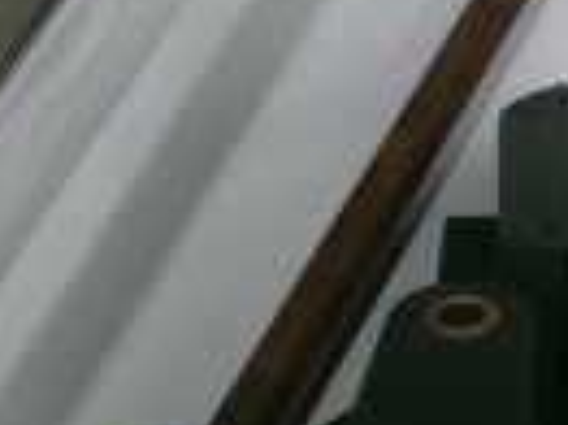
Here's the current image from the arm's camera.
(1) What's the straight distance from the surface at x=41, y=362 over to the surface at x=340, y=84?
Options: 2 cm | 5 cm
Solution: 5 cm
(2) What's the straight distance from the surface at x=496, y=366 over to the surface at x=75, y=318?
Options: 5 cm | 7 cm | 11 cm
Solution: 7 cm
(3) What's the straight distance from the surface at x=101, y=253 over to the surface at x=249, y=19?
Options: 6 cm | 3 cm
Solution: 3 cm
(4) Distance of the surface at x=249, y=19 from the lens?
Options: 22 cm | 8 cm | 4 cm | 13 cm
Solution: 13 cm
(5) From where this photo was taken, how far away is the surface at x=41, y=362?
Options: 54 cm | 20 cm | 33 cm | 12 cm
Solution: 12 cm
